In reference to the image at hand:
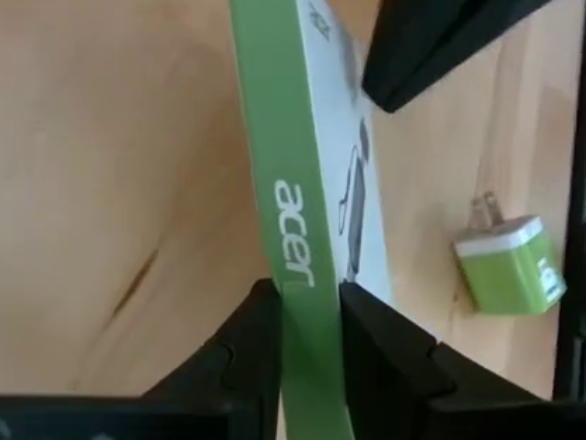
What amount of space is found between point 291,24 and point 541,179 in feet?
0.868

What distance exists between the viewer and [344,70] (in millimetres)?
134

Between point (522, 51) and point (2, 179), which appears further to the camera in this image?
point (522, 51)

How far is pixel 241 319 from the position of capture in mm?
81

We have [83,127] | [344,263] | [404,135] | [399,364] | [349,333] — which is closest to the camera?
[399,364]

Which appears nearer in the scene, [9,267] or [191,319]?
[9,267]

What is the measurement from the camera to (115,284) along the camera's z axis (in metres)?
0.131

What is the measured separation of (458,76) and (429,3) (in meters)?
0.161

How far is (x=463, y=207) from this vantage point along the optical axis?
0.810ft

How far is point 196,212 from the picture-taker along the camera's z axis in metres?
0.152

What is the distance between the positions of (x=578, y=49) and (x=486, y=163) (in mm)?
198

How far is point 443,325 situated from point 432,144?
91 mm

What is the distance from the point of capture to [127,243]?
136mm

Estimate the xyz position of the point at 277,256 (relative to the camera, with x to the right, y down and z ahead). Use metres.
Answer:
(-0.004, 0.008, 0.102)

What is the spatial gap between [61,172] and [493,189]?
231 millimetres

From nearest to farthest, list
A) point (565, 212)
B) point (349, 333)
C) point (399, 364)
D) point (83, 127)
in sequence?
point (399, 364), point (349, 333), point (83, 127), point (565, 212)

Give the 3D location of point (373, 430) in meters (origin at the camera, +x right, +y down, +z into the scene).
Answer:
(0.013, 0.035, 0.076)

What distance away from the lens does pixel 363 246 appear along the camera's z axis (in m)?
0.129

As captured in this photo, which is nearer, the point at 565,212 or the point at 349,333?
the point at 349,333

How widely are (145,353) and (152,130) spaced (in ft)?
0.236

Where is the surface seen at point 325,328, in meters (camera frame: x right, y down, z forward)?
(0.007, 0.023, 0.097)

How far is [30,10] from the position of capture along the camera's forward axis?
0.434 ft

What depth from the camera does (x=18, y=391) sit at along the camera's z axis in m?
0.110
